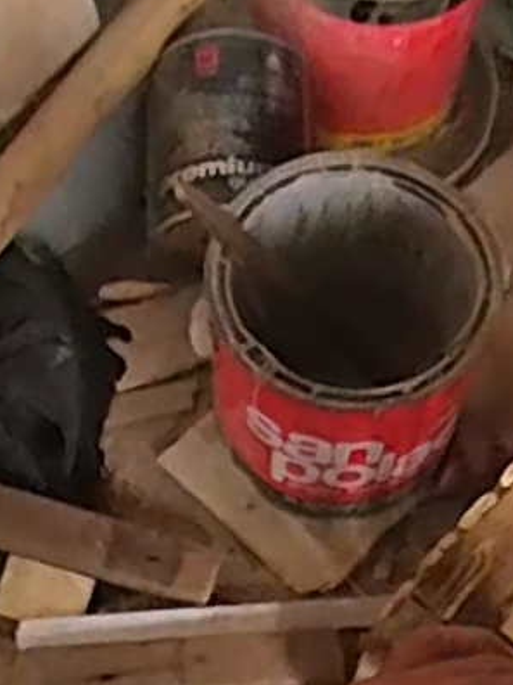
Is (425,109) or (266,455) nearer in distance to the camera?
(266,455)

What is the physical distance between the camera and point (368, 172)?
2.213ft

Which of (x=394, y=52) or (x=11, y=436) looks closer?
(x=11, y=436)

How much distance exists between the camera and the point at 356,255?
0.702 m

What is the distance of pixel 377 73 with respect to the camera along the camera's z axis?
0.797 m

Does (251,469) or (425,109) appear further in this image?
(425,109)

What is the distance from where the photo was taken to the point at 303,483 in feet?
2.206

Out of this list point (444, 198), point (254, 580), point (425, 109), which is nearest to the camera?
point (444, 198)

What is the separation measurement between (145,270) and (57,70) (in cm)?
13.5

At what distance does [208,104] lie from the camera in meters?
0.735

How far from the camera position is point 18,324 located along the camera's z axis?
704 millimetres

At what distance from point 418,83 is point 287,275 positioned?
0.201 meters

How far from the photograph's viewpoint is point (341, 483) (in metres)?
0.666

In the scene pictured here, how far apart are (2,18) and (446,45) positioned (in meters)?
0.285

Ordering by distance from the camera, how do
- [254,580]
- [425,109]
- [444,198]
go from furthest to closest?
[425,109]
[254,580]
[444,198]

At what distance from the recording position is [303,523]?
0.720 meters

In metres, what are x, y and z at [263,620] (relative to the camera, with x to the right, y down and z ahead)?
(0.004, 0.161, 0.678)

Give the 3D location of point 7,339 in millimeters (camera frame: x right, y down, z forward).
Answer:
(-145, -1, 702)

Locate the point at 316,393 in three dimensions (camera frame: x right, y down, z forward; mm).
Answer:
(30, 26, 595)

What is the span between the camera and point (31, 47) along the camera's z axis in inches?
29.84

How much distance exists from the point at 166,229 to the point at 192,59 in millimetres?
106

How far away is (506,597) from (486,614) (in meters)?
0.010

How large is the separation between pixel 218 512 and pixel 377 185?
0.705 ft
